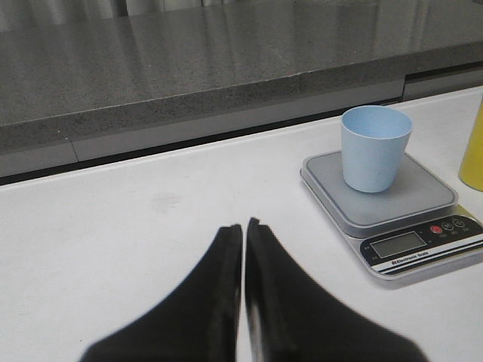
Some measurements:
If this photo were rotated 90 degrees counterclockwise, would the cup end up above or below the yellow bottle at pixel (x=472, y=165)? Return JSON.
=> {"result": "below"}
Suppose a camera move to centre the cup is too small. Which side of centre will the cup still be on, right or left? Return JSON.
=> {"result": "right"}
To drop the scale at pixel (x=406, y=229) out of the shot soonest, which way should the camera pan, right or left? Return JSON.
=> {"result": "left"}
